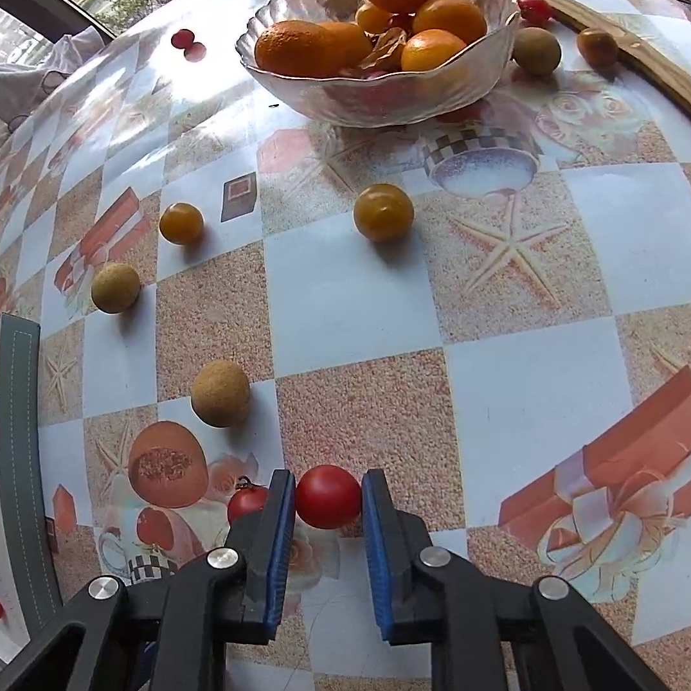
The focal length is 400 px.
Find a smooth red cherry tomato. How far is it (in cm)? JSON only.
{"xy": [326, 491], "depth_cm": 11.8}
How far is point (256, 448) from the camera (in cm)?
15.6
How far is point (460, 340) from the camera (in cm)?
13.2
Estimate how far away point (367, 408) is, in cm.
14.1
